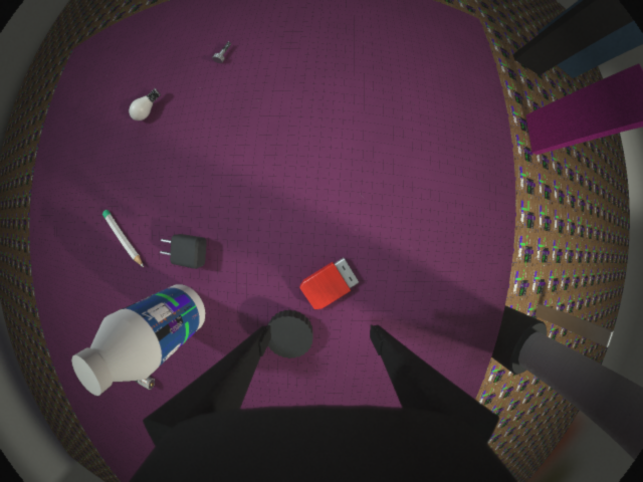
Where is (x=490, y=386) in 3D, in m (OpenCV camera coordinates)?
(1.235, 1.059, 1.197)

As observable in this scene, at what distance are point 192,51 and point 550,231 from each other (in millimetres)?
2030

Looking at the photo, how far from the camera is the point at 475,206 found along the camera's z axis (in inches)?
9.17

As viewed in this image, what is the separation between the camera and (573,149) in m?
1.112

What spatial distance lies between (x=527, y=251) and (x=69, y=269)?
1961 millimetres

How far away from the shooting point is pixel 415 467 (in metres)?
0.015

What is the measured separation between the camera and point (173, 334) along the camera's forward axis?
16.2 centimetres

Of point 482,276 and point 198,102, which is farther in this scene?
point 482,276

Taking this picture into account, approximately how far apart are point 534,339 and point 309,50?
47.5 cm

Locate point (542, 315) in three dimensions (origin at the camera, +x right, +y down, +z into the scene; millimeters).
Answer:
(1548, 525, 1101)

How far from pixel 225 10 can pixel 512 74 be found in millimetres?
2016

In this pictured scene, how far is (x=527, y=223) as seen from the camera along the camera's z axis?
1.125m

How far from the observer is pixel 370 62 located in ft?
0.716

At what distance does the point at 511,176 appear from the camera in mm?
233

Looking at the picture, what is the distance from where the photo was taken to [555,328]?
3.941 feet

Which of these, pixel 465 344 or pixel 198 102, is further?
pixel 465 344

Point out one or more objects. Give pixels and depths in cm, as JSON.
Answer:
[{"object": "plug", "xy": [329, 283], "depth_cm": 22.0}, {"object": "cap", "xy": [290, 333], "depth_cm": 21.6}, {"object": "pencil", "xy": [122, 237], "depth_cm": 21.2}, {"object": "charger", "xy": [187, 250], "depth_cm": 20.2}, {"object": "bottle", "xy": [140, 338], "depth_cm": 12.3}, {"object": "bolt", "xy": [219, 56], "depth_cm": 19.9}]
